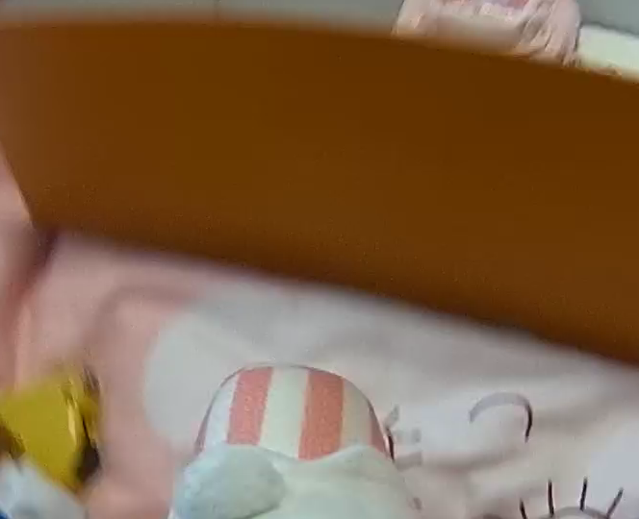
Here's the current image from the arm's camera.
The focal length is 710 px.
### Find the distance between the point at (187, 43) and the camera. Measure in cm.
22.8 centimetres or so.

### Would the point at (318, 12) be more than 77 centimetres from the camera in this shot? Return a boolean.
False

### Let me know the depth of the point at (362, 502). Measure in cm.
It's about 13.7 centimetres away.

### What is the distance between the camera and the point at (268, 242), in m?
Roughly 0.282 metres.

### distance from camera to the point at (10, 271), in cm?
Depth: 31.8 centimetres.

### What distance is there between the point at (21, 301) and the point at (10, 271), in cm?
The distance is about 1.5 centimetres.

